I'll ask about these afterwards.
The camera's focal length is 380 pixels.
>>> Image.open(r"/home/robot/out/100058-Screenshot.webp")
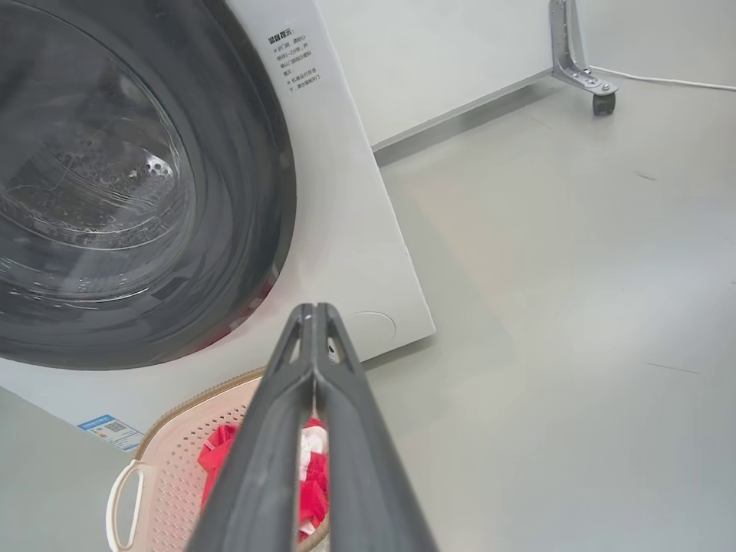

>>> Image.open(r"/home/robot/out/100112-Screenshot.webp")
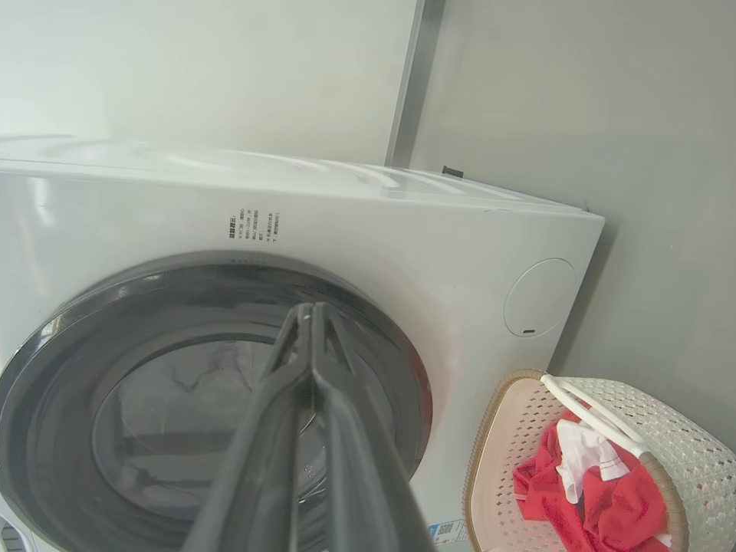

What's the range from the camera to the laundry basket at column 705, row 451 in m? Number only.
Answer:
0.351
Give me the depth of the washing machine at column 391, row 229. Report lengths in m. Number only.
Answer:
0.412
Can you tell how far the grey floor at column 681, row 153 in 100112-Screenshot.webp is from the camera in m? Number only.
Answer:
0.464
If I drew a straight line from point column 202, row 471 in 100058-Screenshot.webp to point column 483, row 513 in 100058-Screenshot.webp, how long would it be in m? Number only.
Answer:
0.387
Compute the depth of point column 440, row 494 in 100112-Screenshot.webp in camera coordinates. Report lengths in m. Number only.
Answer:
0.592
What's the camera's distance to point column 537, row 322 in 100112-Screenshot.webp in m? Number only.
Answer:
0.523
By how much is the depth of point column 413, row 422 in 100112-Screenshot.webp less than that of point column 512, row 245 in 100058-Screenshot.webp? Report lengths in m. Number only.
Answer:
0.282
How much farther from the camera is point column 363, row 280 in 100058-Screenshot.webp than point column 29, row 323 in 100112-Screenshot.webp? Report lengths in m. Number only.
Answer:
0.177
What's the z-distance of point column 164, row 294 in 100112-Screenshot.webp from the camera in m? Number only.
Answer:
0.335
